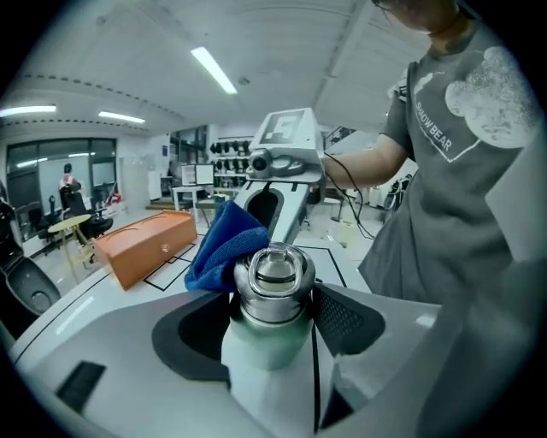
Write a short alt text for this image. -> Fisheye view of a gripper holding a metal-capped bottle over a white table while a person stands nearby.
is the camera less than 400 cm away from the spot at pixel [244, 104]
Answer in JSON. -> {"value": true}
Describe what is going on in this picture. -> A gripper with dark pads holds a pale-green bottle with a shiny metal cap above a white table, next to a blue cloth and an orange box. A person in a dark grey T-shirt stands at the right, with an arm reaching toward a white device across the table. Behind them is a bright room with ceiling lights, chairs, desks and large windows.
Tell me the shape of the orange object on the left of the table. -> A rectangular box
